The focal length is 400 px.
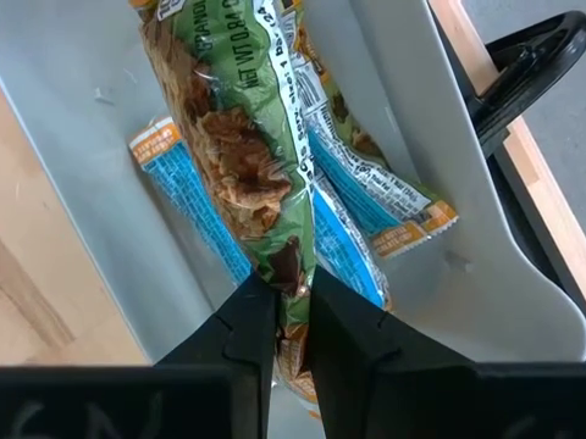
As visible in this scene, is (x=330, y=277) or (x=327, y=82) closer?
(x=330, y=277)

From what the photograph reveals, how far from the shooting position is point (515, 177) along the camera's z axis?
0.20 metres

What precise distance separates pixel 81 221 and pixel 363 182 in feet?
0.37

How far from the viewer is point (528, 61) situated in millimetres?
174

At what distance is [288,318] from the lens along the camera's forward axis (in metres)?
0.09

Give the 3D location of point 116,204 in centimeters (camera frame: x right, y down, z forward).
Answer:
(-6.9, -0.6, 15.0)

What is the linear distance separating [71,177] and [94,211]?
0.01 metres

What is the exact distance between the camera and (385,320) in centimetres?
7.5

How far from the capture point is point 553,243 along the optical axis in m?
0.20

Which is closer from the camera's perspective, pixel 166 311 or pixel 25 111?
pixel 25 111

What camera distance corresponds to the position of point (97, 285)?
201 millimetres

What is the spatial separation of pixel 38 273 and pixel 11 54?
0.12 meters

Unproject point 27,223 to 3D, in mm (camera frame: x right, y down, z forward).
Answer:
(-136, 2, 192)

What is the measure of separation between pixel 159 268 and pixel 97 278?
2.30 inches

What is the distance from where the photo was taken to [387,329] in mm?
71

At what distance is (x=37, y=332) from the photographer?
201mm

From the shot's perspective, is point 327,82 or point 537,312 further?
point 327,82

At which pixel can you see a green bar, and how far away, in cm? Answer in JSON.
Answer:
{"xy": [235, 159], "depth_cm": 8.3}
